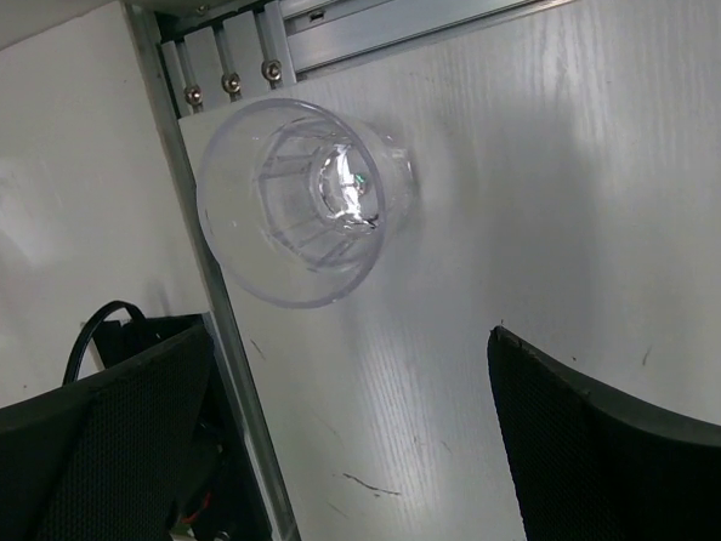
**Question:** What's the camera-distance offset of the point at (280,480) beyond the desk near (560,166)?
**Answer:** 12.3 cm

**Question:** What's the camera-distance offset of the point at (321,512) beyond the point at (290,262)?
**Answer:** 7.1 cm

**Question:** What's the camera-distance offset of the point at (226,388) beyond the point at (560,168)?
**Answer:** 10.0 cm

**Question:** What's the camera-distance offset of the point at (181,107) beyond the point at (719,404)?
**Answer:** 6.7 cm

